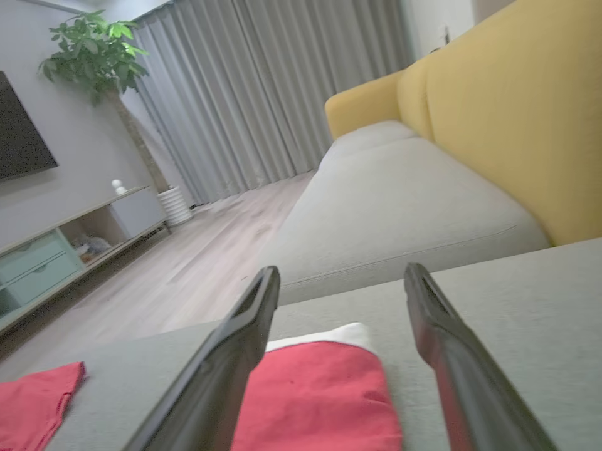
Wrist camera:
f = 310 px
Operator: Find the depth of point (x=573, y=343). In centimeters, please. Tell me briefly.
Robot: The depth is 20 centimeters.
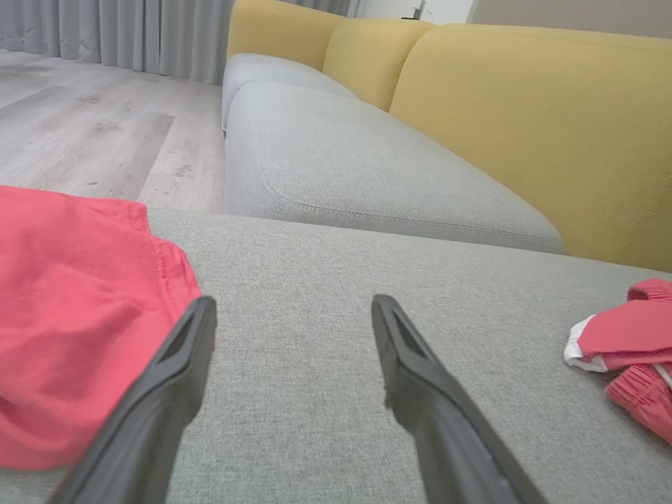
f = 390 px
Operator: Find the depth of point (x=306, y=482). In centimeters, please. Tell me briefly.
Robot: The depth is 16 centimeters.
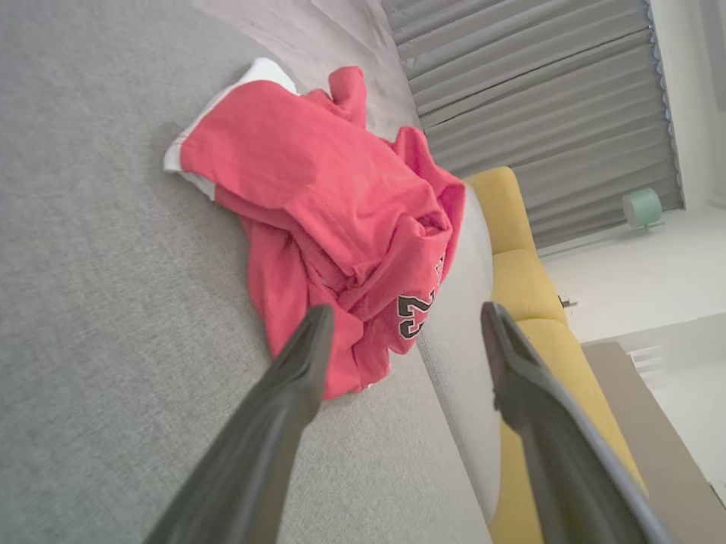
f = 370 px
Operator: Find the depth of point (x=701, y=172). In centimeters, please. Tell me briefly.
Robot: The depth is 286 centimeters.
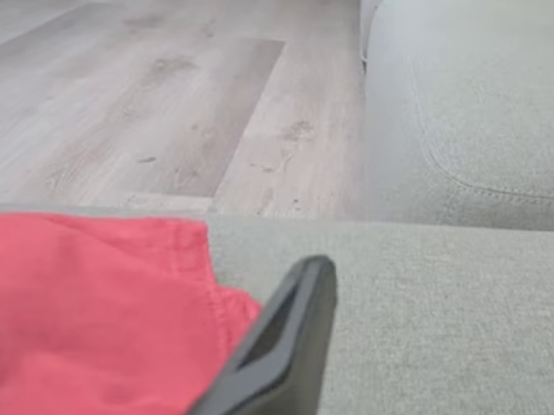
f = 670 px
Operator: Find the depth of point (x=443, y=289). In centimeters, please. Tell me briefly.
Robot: The depth is 31 centimeters.
